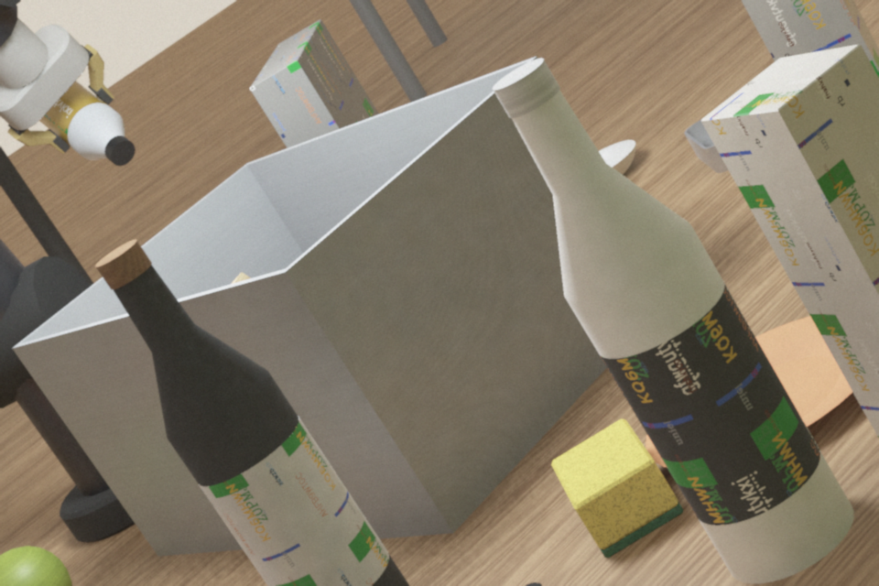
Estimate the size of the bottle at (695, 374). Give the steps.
Actual span ≈ 30.5 cm
Opposite edges: (514, 71), (809, 565)
Apparent span = √((809 - 514)² + (565 - 71)²) = 575 px
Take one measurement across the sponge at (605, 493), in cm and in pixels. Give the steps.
Actual span ≈ 5.4 cm
Opposite edges: (577, 511), (654, 464)
Apparent span = √((654 - 577)² + (511 - 464)²) = 90 px
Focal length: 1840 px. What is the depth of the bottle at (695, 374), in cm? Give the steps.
Depth = focal length · actual span / apparent span = 1840 · 30.5 / 575 = 97.6 cm
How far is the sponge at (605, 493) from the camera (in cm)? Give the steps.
Depth = focal length · actual span / apparent span = 1840 · 5.4 / 90 = 110.4 cm
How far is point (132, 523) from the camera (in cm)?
169.7
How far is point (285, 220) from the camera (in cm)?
171.0
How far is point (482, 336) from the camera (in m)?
1.32
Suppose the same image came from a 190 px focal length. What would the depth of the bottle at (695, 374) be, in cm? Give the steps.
Depth = focal length · actual span / apparent span = 190 · 30.5 / 575 = 10.1 cm
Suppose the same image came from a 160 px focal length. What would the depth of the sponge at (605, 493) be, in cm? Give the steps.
Depth = focal length · actual span / apparent span = 160 · 5.4 / 90 = 9.6 cm
